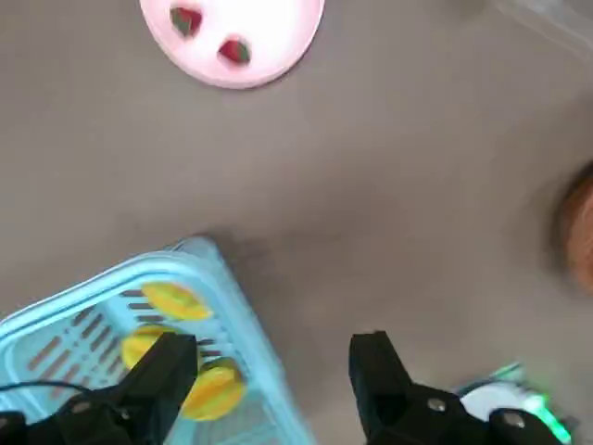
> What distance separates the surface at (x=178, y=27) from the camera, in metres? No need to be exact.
0.40 metres
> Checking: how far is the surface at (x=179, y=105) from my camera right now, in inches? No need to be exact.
17 inches
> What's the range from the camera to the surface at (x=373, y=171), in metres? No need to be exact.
0.48 metres
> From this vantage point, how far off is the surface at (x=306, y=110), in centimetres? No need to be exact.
45 centimetres
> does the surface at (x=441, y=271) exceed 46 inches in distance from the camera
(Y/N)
N
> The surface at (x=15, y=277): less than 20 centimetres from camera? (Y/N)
N
